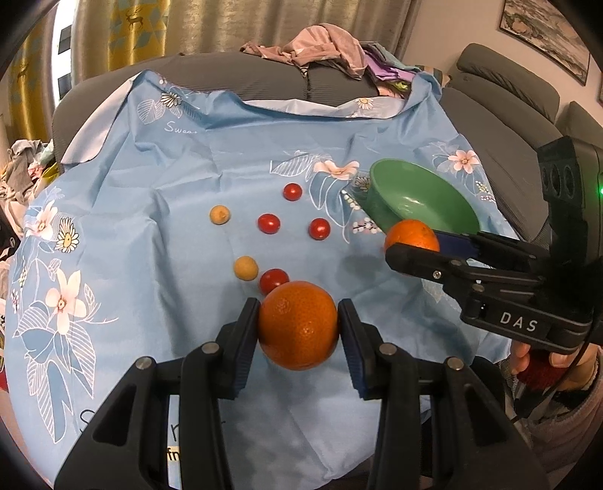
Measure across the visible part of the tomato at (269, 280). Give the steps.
True size ≈ 3.1 cm
Edges: (259, 287), (285, 271)
Size in pixels = √((285 − 259)² + (287 − 271)²) = 31 px
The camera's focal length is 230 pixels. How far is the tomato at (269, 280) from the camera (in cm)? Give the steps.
Distance from the camera = focal length × true size ÷ size in pixels = 230 × 3.1 ÷ 31 = 23.0 cm
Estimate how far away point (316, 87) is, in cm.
58.5
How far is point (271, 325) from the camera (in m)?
0.097
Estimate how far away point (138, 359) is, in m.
0.062
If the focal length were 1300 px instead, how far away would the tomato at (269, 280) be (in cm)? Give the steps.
Distance from the camera = focal length × true size ÷ size in pixels = 1300 × 3.1 ÷ 31 = 130.0 cm
